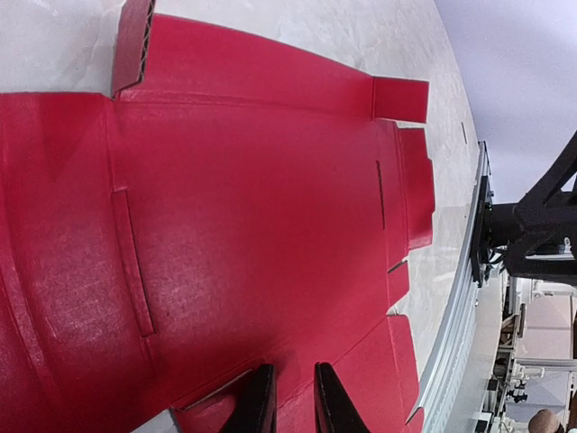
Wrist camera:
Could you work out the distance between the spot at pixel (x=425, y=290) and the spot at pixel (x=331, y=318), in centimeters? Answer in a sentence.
A straight line from the spot at pixel (x=425, y=290) to the spot at pixel (x=331, y=318) would be 12.7 centimeters long.
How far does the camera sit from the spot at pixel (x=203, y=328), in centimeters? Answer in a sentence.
The spot at pixel (x=203, y=328) is at a depth of 8.1 centimeters.
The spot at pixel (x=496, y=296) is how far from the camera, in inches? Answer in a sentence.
The distance from the camera to the spot at pixel (x=496, y=296) is 22.9 inches.
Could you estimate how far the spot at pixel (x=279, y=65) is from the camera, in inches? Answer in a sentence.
Looking through the camera, the spot at pixel (x=279, y=65) is about 4.2 inches away.
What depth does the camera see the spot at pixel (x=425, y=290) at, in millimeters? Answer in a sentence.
The depth of the spot at pixel (x=425, y=290) is 218 millimeters.
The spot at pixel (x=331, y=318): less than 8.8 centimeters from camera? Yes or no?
No
